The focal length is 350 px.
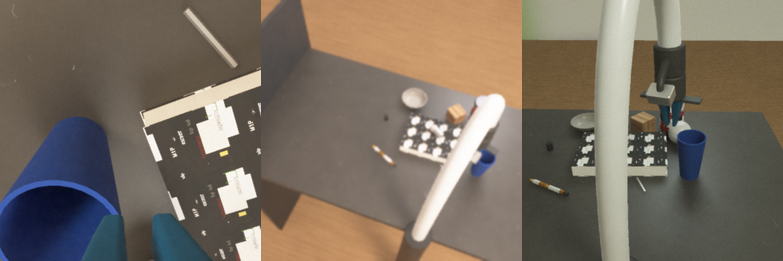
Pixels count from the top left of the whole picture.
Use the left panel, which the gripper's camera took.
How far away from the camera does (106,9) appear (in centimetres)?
24.2

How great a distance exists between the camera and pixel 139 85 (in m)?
0.264

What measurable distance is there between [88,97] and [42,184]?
11.3cm

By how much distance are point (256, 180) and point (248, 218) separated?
33mm

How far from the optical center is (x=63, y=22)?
0.799ft

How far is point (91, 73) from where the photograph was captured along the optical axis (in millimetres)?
259

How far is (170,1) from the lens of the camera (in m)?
0.242

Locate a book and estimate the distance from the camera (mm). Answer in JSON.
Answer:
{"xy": [253, 159], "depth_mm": 256}

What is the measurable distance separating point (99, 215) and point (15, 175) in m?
0.100

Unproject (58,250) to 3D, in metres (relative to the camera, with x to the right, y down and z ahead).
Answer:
(-0.043, 0.073, 0.211)

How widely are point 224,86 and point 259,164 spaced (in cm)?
6.0

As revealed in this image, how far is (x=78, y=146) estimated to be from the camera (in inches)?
8.30

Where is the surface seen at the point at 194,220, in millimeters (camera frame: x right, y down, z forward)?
(49, 69, 275)

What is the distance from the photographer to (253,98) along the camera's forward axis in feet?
0.780

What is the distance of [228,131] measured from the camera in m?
0.246

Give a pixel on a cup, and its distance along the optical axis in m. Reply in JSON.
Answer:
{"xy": [58, 209], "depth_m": 0.241}
